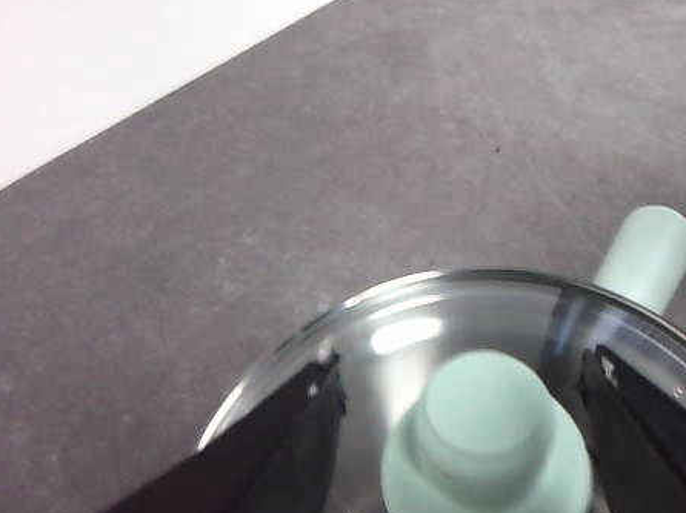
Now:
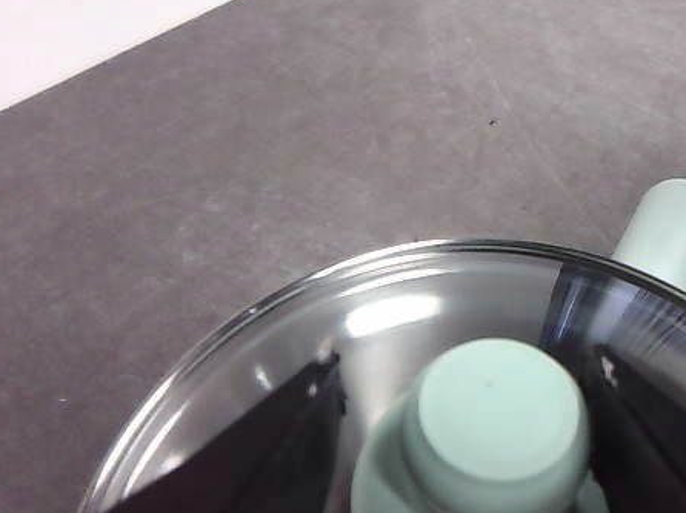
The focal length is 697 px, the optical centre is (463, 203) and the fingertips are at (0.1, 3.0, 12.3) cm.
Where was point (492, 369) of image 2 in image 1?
[481, 374]
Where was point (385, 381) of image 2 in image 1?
[407, 388]
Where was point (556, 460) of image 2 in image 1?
[529, 437]
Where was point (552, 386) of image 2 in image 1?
[526, 384]
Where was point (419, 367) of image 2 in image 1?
[429, 376]
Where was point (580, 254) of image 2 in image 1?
[559, 279]
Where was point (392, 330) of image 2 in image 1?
[410, 348]
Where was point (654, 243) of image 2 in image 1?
[630, 265]
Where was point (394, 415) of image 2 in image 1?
[410, 412]
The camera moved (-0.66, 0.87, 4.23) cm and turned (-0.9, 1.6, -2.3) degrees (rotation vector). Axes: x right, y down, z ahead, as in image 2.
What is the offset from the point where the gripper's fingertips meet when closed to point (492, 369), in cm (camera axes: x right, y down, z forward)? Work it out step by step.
Match in image 1: (481, 374)
Lens distortion: small
Corrected for the turn = (481, 374) rotated by (0.9, -1.6, 2.3) degrees = (455, 363)
Disparity in x = 455 - 492 = -37 px
Pixels from centre = 455 - 463 = -8 px
Depth = (focal length * move right - pixels from centre * move ahead) / disparity = (697 * (-0.66) - (-8) * 4.23) / (-37) = (-460.02 - (-33.84)) / (-37) = -426.18 / (-37) = 11.5 cm
Right of the camera = (x - centre x) * depth / focal length = (492 - 463) * 11.5 / 697 = 0.5 cm
Down from the camera = (y - centre y) * depth / focal length = (369 - 203) * 11.5 / 697 = 2.7 cm
Offset = (right, down, depth) - fingertips = (0.5, 2.7, 11.5) - (0.1, 3.0, 12.3) = (0.4, -0.3, -0.8) cm
Would the fingertips close on that exact spot? yes
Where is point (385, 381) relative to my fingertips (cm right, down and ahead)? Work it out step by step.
Match in image 1: (407, 388)
Lens distortion: small
Corrected for the turn = (407, 388) rotated by (0.9, -1.6, 2.3) degrees = (380, 374)
Disparity in y = 374 - 381 = -7 px, too small to triangulate
Depth by eye: about 17.9 cm
Right of the camera = (x - centre x) * depth / focal length = (385 - 463) * 17.9 / 697 = -2.0 cm
Down from the camera = (y - centre y) * depth / focal length = (381 - 203) * 17.9 / 697 = 4.6 cm
Offset = (right, down, depth) - fingertips = (-2.0, 4.6, 17.9) - (0.1, 3.0, 12.3) = (-2.1, 1.6, 5.6) cm
Would the fingertips close on that exact spot? no
